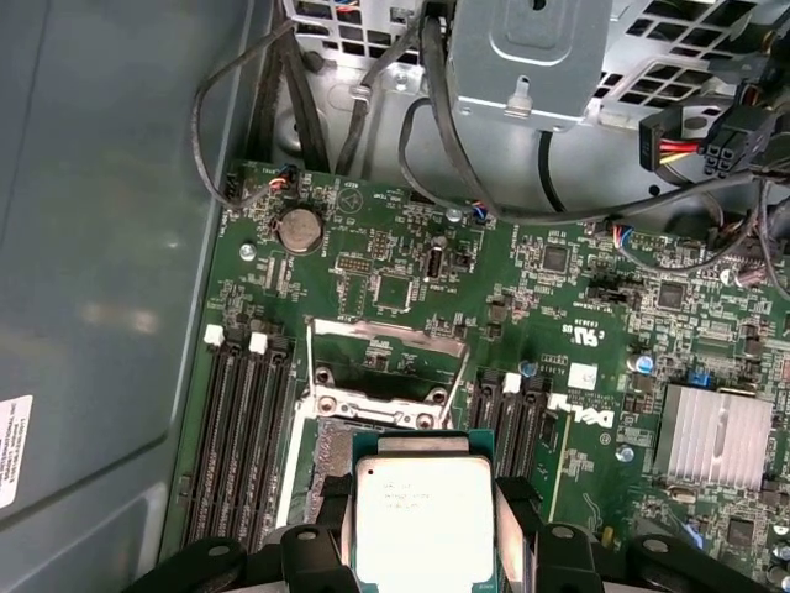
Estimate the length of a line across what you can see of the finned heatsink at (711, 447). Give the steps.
True size ≈ 4.1 cm
Edge pixels: (706, 482), (721, 393)
Size in the image = √((721 − 706)² + (482 − 393)²) = 90 px
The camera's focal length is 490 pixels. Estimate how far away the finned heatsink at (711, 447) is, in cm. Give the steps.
Depth = focal length × true size / size in the image = 490 × 4.1 / 90 = 22.3 cm
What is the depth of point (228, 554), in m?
0.096
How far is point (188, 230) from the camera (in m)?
0.210
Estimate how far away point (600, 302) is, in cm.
23.3
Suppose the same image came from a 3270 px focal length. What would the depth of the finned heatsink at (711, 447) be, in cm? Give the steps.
Depth = focal length × true size / size in the image = 3270 × 4.1 / 90 = 149.0 cm
